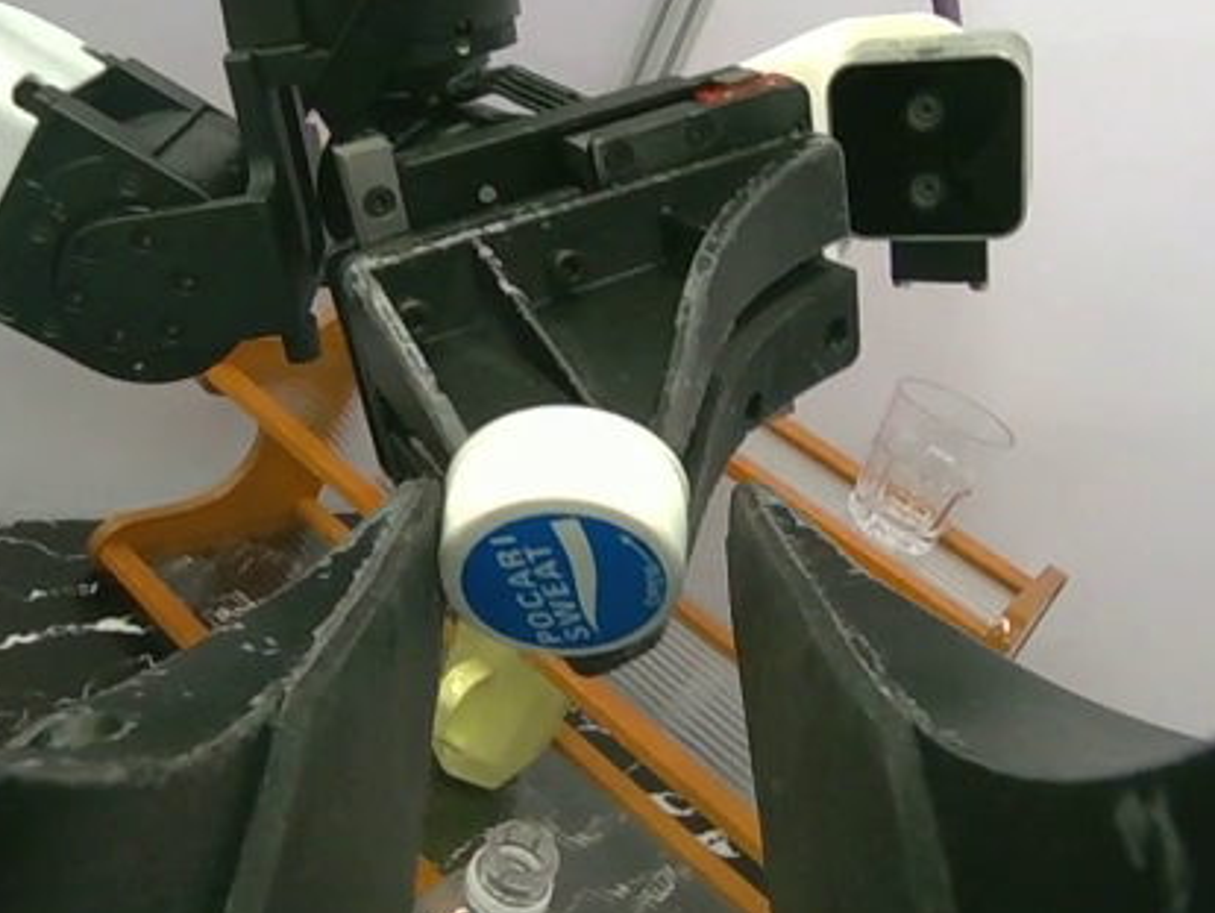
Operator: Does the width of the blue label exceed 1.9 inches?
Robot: No
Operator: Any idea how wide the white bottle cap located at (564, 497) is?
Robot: ~1.1 inches
